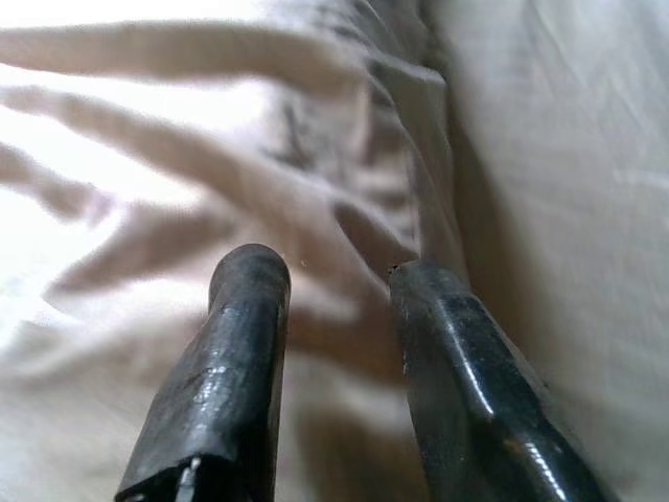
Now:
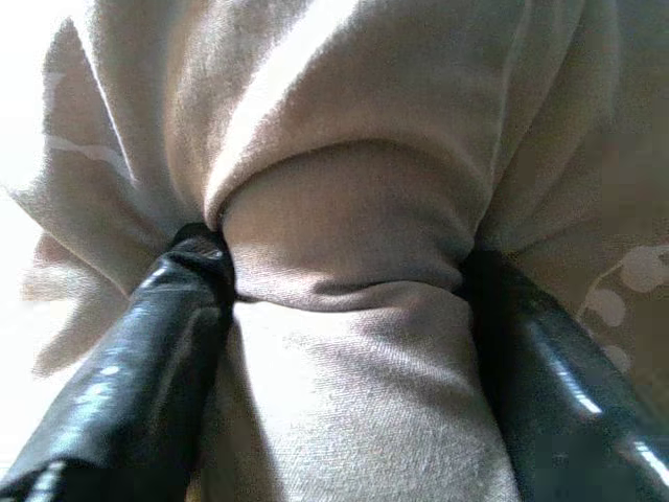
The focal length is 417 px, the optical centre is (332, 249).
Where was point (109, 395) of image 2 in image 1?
moved
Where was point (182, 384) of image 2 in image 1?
on the gripper
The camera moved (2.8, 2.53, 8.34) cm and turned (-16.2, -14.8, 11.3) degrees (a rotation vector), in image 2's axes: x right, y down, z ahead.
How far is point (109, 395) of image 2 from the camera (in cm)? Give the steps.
In image 1: it moved, so can't triangulate
Depth: about 5.4 cm
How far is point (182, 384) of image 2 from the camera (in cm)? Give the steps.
In image 1: it moves with the camera, so can't triangulate
Depth: about 6.3 cm
